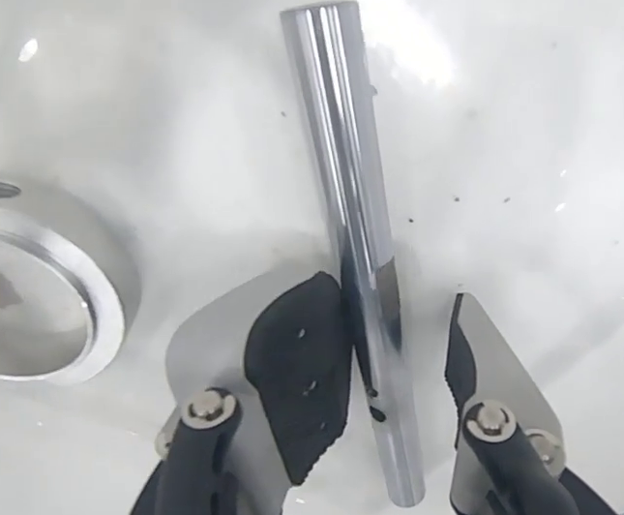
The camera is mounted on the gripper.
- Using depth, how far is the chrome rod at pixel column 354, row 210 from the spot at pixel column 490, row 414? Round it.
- ~2 in
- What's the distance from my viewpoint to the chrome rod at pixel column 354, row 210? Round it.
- ~4 in
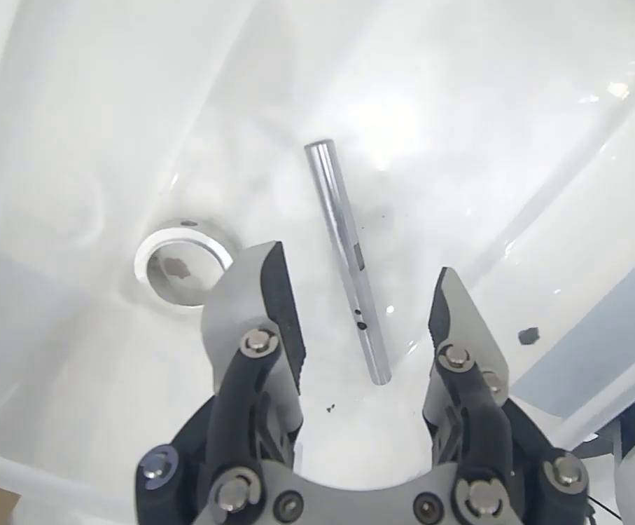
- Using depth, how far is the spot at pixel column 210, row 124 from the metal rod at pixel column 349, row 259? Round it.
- ~4 in
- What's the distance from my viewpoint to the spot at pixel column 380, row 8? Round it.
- ~5 in
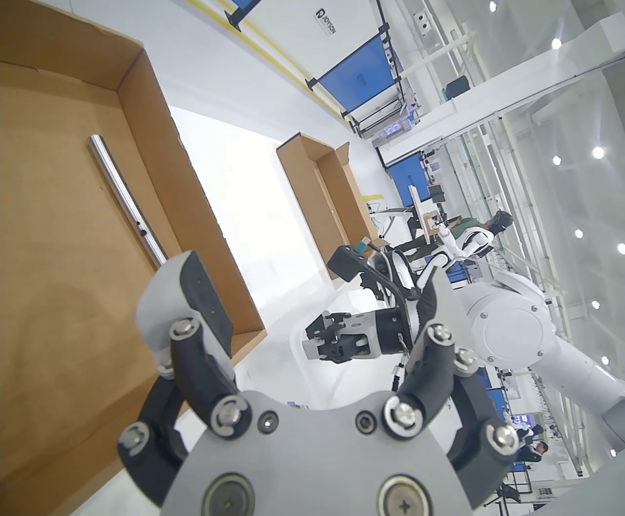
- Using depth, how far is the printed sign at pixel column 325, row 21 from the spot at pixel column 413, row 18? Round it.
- ~114 in
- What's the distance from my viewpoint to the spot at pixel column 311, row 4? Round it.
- ~71 in
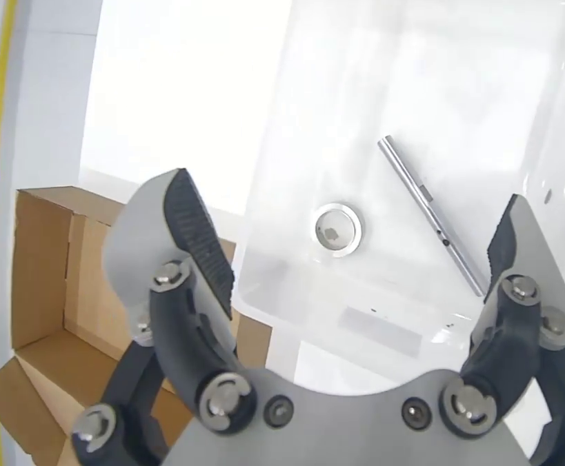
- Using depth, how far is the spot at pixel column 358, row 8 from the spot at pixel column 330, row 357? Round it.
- ~13 in
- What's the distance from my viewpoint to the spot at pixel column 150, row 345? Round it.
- ~4 in
